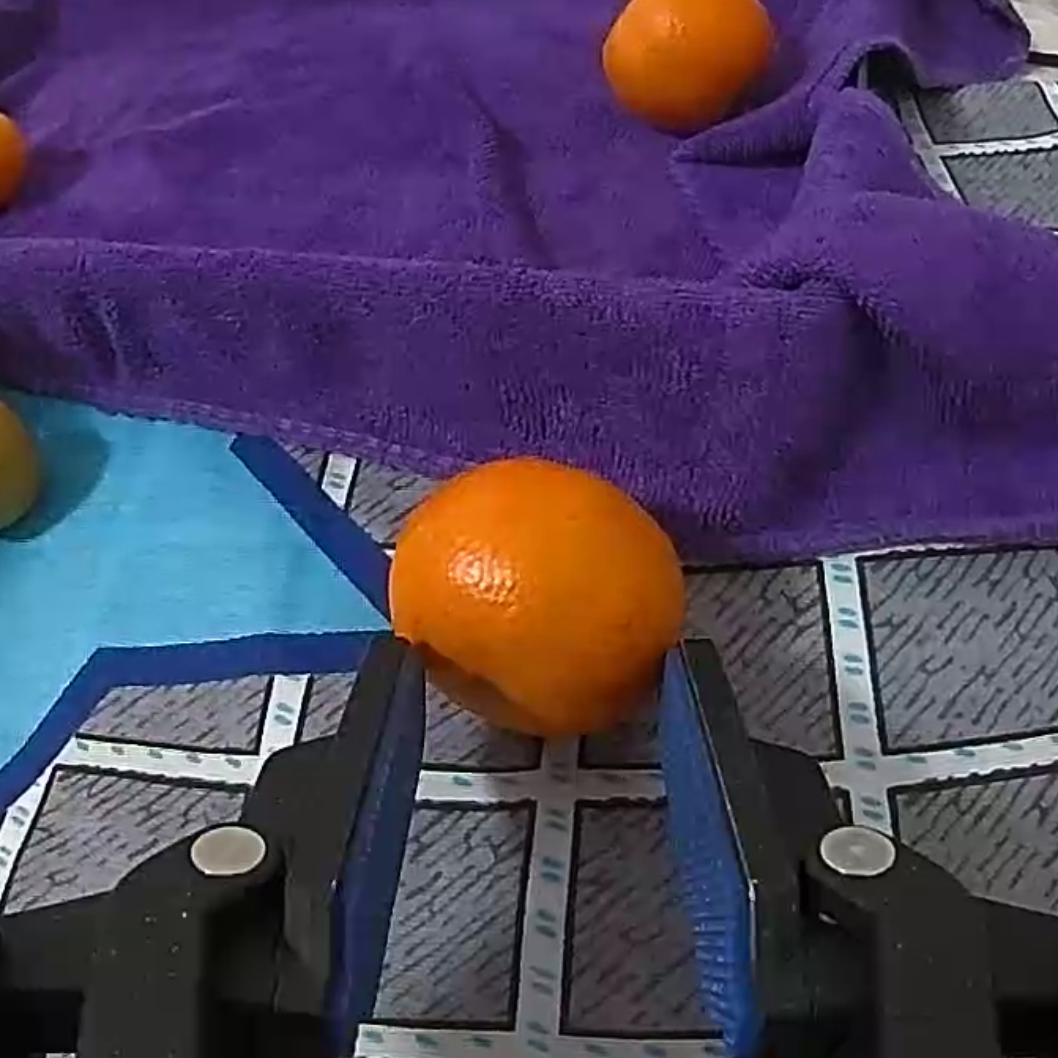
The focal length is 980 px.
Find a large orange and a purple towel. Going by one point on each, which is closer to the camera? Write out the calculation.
Large orange: pixel (535, 588), depth ≈ 11.2 cm
Purple towel: pixel (342, 189), depth ≈ 23.3 cm
Depths: 11.2 < 23.3
Closer to the camera: large orange
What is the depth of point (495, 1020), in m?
0.10
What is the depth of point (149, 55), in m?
0.32
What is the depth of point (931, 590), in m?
0.14
